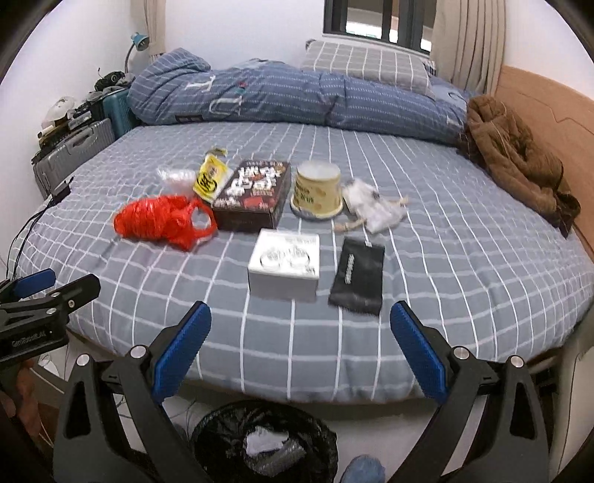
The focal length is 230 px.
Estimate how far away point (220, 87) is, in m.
0.727
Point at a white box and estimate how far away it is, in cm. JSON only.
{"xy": [284, 265], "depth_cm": 22.4}
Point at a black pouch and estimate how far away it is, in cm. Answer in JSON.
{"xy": [358, 276], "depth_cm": 26.3}
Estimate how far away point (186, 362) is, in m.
0.079
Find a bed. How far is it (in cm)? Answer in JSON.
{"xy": [445, 260], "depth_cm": 30.4}
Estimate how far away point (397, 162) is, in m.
0.585
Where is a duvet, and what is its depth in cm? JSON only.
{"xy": [297, 96], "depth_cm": 71.7}
